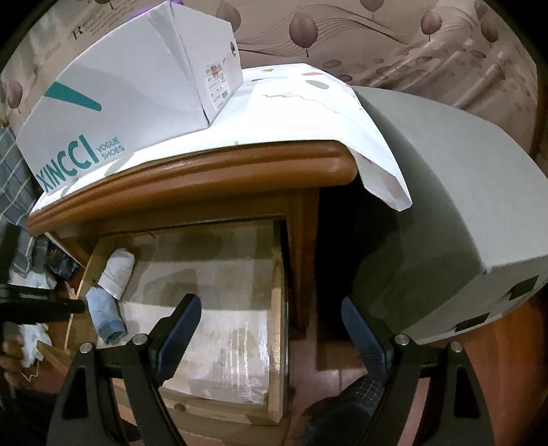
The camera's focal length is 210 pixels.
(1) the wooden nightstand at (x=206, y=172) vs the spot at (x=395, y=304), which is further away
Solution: spot at (x=395, y=304)
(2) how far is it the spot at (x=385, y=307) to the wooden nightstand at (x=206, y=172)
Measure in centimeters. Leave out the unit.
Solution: 25.6
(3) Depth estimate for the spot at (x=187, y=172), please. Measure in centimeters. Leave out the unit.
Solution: 11.9
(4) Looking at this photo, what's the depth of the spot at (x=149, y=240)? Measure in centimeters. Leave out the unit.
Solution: 38.6
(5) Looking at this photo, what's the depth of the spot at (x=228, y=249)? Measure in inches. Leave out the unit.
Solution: 13.6
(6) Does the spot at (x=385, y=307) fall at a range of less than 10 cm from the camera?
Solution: No.
